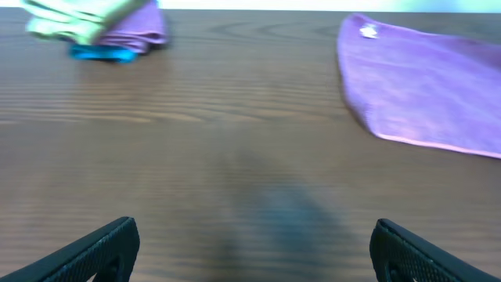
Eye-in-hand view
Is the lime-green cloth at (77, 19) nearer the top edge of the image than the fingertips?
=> yes
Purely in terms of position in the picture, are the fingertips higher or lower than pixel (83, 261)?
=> higher
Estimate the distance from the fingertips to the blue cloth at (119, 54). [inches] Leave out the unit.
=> 15.4
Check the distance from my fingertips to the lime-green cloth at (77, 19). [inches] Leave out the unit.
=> 14.4
